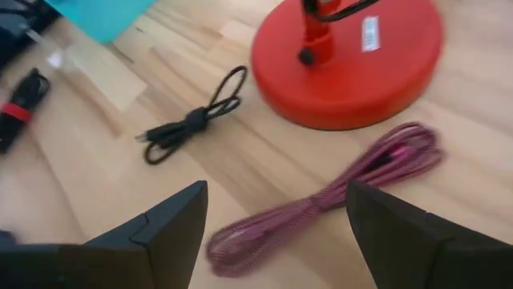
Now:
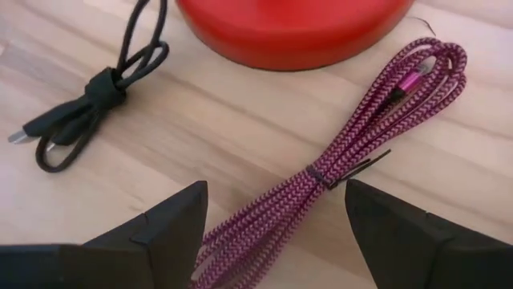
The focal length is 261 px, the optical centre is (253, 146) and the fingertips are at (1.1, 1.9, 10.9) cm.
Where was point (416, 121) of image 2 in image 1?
[396, 179]
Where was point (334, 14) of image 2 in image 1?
[349, 96]
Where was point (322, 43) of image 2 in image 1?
[339, 113]
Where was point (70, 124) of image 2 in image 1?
[169, 136]
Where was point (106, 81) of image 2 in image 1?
[198, 114]
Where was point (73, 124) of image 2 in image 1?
[171, 137]
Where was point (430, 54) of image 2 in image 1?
[414, 134]
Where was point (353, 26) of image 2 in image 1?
[362, 105]
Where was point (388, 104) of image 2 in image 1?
[379, 164]
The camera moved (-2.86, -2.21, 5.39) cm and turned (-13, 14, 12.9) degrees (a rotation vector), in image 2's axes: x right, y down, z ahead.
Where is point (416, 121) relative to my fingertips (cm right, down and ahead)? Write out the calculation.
Match in image 1: (396, 179)
Lens distortion: small
Without the rotation = (396, 179) rotated by (13, -14, -12.9) degrees = (320, 96)
Shift in x = 320 − 416 = -96 px
Pixels from centre = 320 − 253 = 67 px
Depth = (focal length × move right − pixels from centre × move ahead) ÷ shift = (261 × (-2.86) − 67 × 5.39) ÷ (-96) = (-746.46 − 361.13) ÷ (-96) = -1107.59 ÷ (-96) = 11.5 cm
Right of the camera = (x − centre x) × depth ÷ focal length = (416 − 253) × 11.5 ÷ 261 = 7.2 cm
Down from the camera = (y − centre y) × depth ÷ focal length = (121 − 146) × 11.5 ÷ 261 = -1.1 cm
From the fingertips = (right, down, depth) − fingertips = (7.2, -1.1, 11.5) − (1.1, 1.9, 10.9) = (6.1, -3.0, 0.6) cm
Between the fingers? no
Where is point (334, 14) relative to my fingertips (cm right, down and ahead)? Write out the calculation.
Match in image 1: (349, 96)
Lens distortion: small
Without the rotation = (349, 96) rotated by (13, -14, -12.9) degrees = (266, 21)
Shift in x = 266 − 334 = -68 px
Pixels from centre = 266 − 253 = 13 px
Depth = (focal length × move right − pixels from centre × move ahead) ÷ shift = (261 × (-2.86) − 13 × 5.39) ÷ (-68) = (-746.46 − 70.07) ÷ (-68) = -816.53 ÷ (-68) = 12.0 cm
Right of the camera = (x − centre x) × depth ÷ focal length = (334 − 253) × 12.0 ÷ 261 = 3.7 cm
Down from the camera = (y − centre y) × depth ÷ focal length = (14 − 146) × 12.0 ÷ 261 = -6.1 cm
From the fingertips = (right, down, depth) − fingertips = (3.7, -6.1, 12.0) − (1.1, 1.9, 10.9) = (2.6, -8.0, 1.1) cm
Between the fingers? no
